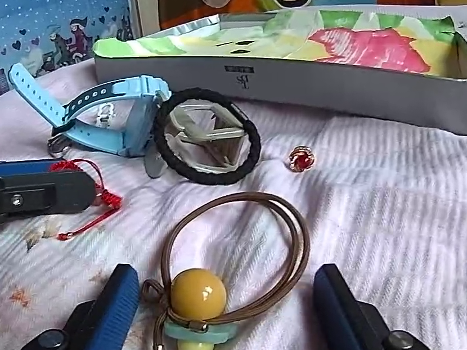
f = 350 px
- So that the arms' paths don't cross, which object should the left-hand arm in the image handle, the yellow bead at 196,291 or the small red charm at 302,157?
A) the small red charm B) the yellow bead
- B) the yellow bead
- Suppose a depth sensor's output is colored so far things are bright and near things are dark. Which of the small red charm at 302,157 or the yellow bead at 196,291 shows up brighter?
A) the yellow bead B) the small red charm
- B) the small red charm
